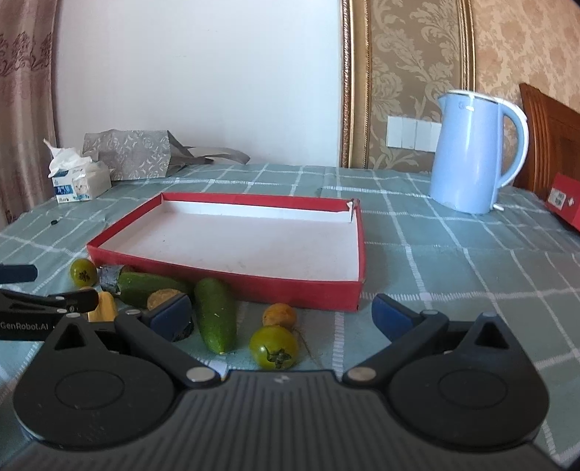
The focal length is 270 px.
Operator: Along the viewing direction, how far away is the small brown fruit at [279, 315]?
Options: 209 millimetres | 144 millimetres | 305 millimetres
Robot: 209 millimetres
Operator: How far off is the spot at pixel [449, 46] from whoever took this picture?
Options: 546 millimetres | 950 millimetres | 314 millimetres | 181 millimetres
Robot: 546 millimetres
Operator: what is distance of the spot at pixel [254, 62] to the camera
Options: 1163 millimetres | 724 millimetres
Robot: 724 millimetres
Operator: Which lies at a shorter distance from the camera: the spot at pixel [179, 288] or the spot at pixel [343, 53]?
Options: the spot at pixel [343, 53] | the spot at pixel [179, 288]
Robot: the spot at pixel [179, 288]
